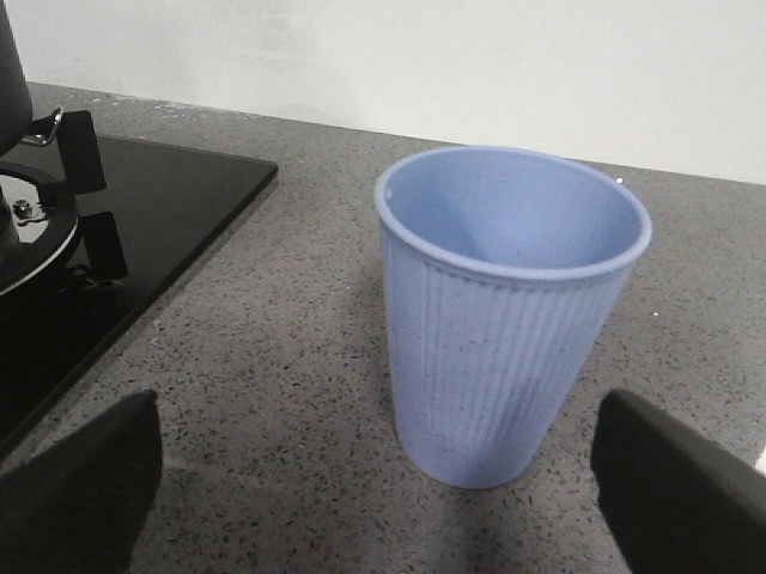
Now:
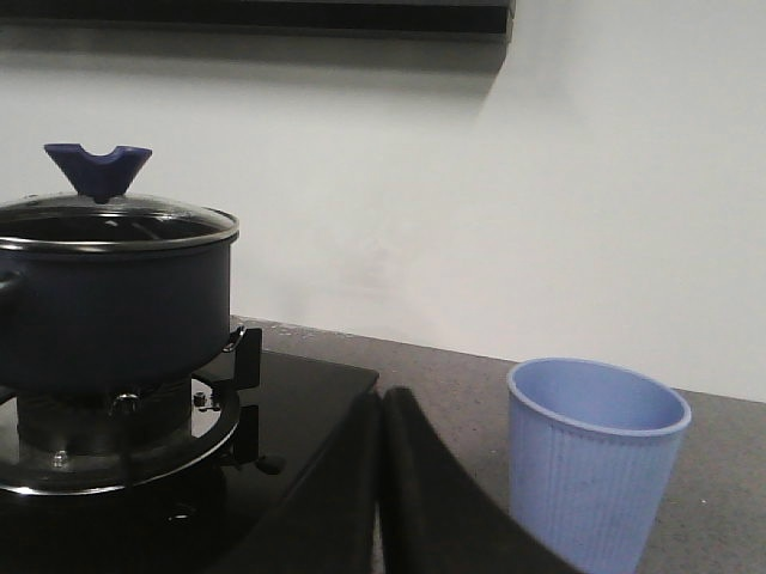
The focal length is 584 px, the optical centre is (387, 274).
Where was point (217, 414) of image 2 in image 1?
[40, 228]
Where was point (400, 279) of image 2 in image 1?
[310, 37]
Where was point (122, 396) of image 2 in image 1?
out of view
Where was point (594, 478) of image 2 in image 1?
[487, 338]
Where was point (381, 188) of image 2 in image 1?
out of view
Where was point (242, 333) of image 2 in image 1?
[58, 118]
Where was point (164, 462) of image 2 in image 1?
out of view
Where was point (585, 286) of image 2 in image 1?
[548, 39]
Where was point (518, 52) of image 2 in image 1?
out of view
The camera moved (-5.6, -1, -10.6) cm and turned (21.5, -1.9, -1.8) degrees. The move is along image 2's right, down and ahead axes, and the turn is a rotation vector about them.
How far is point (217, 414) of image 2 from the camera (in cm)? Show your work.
Same point in image 1: (40, 228)
Lens distortion: small
Without the rotation = (40, 228) rotated by (-21.5, 1.9, 1.8) degrees = (51, 440)
Disparity in x = 51 − 217 = -166 px
Pixels from centre = 51 − 387 = -336 px
Depth = (focal length × move right − pixels from centre × move ahead) / disparity = (584 × (-5.6) − (-336) × (-10.6)) / (-166) = (-3270.4 − 3561.6) / (-166) = -6832 / (-166) = 41.2 cm
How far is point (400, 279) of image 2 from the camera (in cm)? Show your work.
Same point in image 1: (310, 37)
Lens distortion: small
Without the rotation = (310, 37) rotated by (-21.5, 1.9, 1.8) degrees = (338, 267)
Disparity in x = 338 − 400 = -62 px
Pixels from centre = 338 − 387 = -49 px
Depth = (focal length × move right − pixels from centre × move ahead) / disparity = (584 × (-5.6) − (-49) × (-10.6)) / (-62) = (-3270.4 − 519.4) / (-62) = -3789.8 / (-62) = 61.1 cm
